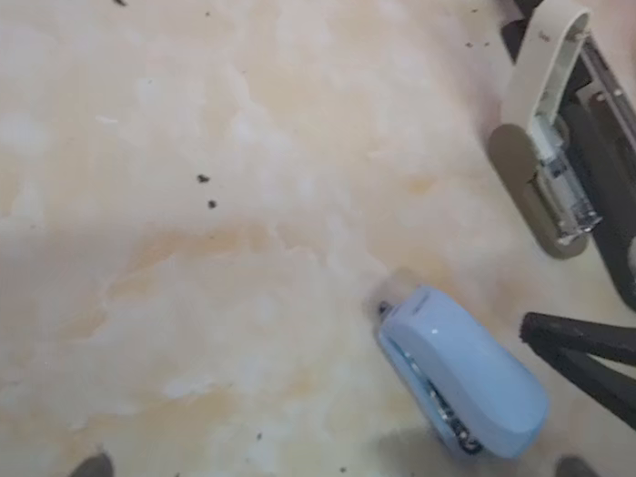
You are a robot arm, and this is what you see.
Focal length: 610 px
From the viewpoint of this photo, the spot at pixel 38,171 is 0.20 meters away.
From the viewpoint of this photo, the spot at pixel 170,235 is 0.22 meters away.
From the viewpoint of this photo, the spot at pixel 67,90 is 0.21 meters away.
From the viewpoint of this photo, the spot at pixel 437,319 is 0.22 meters away.
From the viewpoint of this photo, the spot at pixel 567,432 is 0.27 meters away.
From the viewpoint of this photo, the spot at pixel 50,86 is 0.21 meters away.
